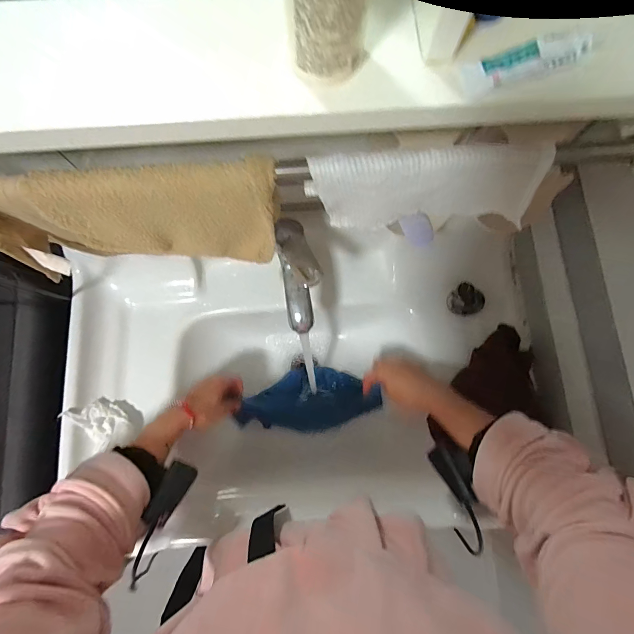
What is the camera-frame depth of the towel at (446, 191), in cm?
32.8
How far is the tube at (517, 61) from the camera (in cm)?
21.5
